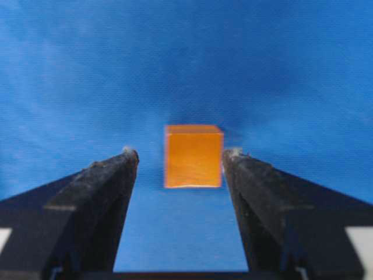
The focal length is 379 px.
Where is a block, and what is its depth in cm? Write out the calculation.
Location: (192, 155)
Opposite edges: (193, 124), (193, 187)
Apparent size = 187 - 124 = 63 px
Real size ≈ 3.1 cm
Distance from the camera = focal length · real size / apparent size = 379 · 3.1 / 63 = 18.6 cm
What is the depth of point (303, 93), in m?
0.190
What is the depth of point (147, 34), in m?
0.180
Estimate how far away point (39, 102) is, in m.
0.184
